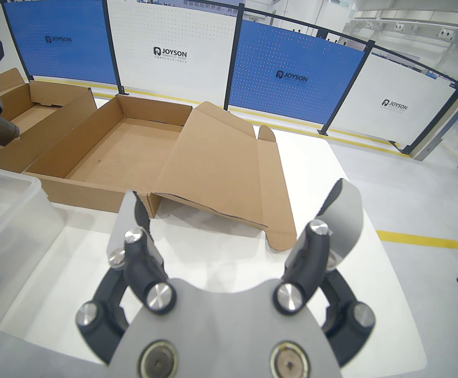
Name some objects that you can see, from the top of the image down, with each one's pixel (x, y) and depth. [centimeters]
1. white partition panel: [176, 52], 198.4 cm
2. blue partition panel: [277, 71], 202.1 cm
3. white partition panel: [388, 100], 205.0 cm
4. open cardboard box: [206, 157], 35.6 cm

